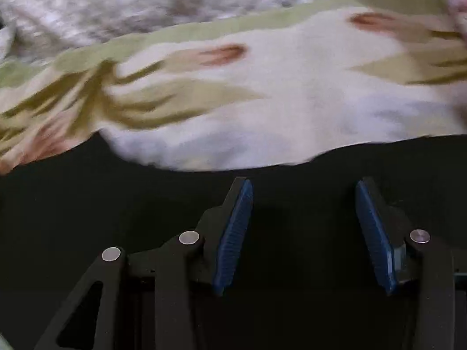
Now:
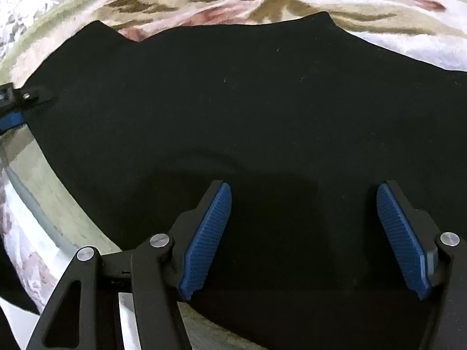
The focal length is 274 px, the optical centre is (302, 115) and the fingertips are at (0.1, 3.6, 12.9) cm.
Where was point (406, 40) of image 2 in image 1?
[176, 131]
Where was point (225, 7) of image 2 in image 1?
[50, 126]
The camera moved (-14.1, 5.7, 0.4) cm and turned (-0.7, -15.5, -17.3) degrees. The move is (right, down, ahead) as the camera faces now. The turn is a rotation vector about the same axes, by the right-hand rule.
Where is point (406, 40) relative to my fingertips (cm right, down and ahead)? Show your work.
Match in image 1: (176, 131)
Lens distortion: too large to triangulate
Depth ~ 23.1 cm
Right of the camera ~ 9.6 cm
Down from the camera ~ -7.0 cm
From the fingertips = (right, down, depth) - fingertips = (9.6, -7.0, 23.1) - (0.1, 3.6, 12.9) = (9.5, -10.6, 10.2) cm
Between the fingers? no
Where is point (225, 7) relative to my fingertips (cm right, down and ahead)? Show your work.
Match in image 1: (50, 126)
Lens distortion: too large to triangulate
Depth ~ 30.8 cm
Right of the camera ~ -9.5 cm
Down from the camera ~ -13.3 cm
From the fingertips = (right, down, depth) - fingertips = (-9.5, -13.3, 30.8) - (0.1, 3.6, 12.9) = (-9.6, -16.9, 17.9) cm
Between the fingers? no
